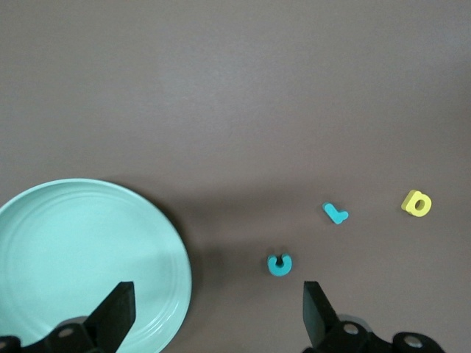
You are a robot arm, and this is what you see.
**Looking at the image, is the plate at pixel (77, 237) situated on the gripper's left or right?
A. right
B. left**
B

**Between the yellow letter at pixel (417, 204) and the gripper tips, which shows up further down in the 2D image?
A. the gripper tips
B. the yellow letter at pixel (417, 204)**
A

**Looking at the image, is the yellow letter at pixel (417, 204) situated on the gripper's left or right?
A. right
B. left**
A

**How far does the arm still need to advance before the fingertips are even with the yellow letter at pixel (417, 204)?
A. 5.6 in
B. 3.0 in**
A

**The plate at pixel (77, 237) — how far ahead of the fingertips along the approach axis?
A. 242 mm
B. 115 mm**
B

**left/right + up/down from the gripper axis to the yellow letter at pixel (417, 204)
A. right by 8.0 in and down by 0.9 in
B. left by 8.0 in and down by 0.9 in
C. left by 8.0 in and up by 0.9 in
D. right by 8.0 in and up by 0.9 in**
D

